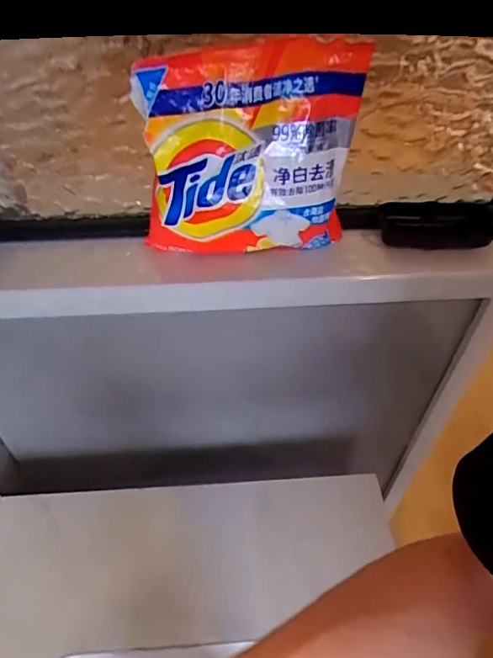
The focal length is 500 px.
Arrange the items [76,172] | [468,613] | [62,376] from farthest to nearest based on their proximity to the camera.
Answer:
1. [62,376]
2. [76,172]
3. [468,613]

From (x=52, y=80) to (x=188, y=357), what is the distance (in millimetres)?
300

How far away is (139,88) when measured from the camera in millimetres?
375

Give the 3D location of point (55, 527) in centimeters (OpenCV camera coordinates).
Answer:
(-23.1, 23.9, 59.8)

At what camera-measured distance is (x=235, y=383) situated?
624 millimetres

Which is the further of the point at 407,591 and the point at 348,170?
the point at 348,170

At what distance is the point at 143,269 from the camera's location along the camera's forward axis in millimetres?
525

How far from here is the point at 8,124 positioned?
426mm

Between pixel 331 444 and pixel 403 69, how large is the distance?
0.51 meters

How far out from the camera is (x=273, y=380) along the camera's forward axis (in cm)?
62.5

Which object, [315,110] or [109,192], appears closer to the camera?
[315,110]

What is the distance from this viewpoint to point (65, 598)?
566mm

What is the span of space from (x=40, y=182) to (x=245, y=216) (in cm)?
19.2

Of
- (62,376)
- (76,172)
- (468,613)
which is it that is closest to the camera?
(468,613)

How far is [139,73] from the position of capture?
14.20 inches

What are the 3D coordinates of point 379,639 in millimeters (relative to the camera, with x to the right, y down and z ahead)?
(97, 225, 360)

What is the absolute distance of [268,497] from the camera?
25.16 inches

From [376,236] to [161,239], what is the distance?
8.49 inches

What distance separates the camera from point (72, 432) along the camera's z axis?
650 mm

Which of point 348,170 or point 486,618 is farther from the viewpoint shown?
point 348,170

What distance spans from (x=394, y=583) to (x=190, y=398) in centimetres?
33.8

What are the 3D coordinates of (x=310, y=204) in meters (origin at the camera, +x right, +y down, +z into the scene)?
(0.057, -0.111, 0.441)

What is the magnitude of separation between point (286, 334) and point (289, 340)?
0.01 m
